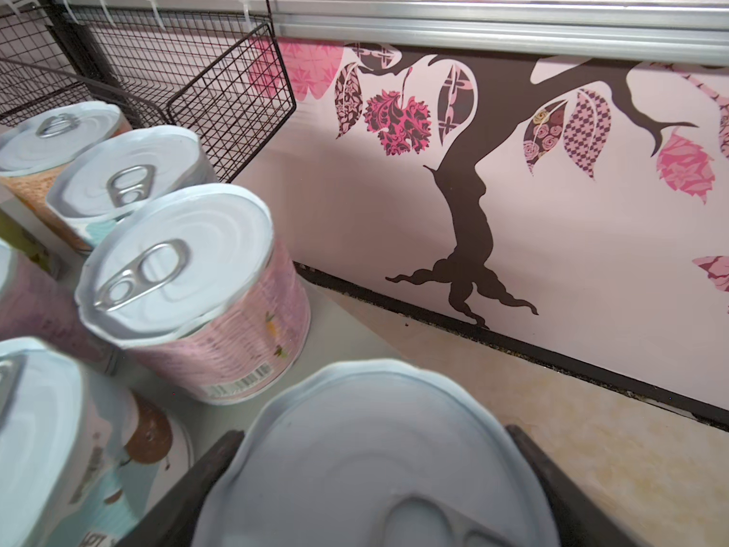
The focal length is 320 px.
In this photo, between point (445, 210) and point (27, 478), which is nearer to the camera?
point (27, 478)

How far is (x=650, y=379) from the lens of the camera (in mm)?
487

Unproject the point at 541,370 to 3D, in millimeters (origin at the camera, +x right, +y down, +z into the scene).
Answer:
(273, 138, 496)

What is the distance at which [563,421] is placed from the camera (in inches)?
17.76

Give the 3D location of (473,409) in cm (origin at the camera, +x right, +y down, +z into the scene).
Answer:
(2.8, 3.3, 8.4)

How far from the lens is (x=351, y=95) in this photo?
378 millimetres

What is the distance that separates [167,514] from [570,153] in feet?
1.29

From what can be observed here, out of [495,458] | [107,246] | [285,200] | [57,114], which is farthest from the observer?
[285,200]

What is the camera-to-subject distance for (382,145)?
0.41 meters

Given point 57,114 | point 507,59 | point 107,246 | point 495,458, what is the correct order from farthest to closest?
point 507,59 > point 57,114 > point 107,246 > point 495,458

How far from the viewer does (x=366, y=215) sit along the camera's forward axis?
0.51m

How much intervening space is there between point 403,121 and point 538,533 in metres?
0.38

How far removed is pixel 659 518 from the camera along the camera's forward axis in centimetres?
38.3

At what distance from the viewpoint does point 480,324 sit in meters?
0.56

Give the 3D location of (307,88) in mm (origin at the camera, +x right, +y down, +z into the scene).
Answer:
(-71, -216, 395)

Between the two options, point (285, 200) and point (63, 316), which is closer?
point (63, 316)

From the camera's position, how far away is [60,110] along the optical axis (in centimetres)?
21.8

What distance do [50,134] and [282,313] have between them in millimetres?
192

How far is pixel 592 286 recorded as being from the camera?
429 mm

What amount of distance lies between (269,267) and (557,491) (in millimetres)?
106

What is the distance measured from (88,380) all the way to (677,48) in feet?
1.18

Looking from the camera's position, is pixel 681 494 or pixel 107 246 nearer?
pixel 107 246

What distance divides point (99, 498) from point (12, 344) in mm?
57
